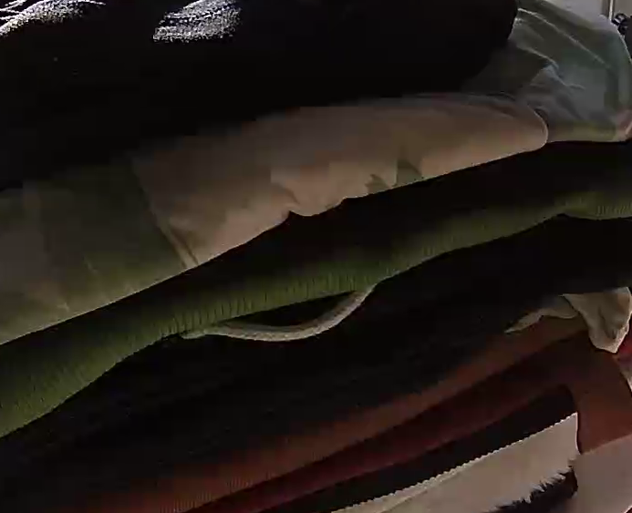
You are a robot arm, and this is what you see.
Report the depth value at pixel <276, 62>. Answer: 0.247 m
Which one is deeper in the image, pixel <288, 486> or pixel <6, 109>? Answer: pixel <288, 486>
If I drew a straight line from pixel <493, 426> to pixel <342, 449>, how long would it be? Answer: 0.077 m
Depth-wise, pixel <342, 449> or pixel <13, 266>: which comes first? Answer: pixel <13, 266>
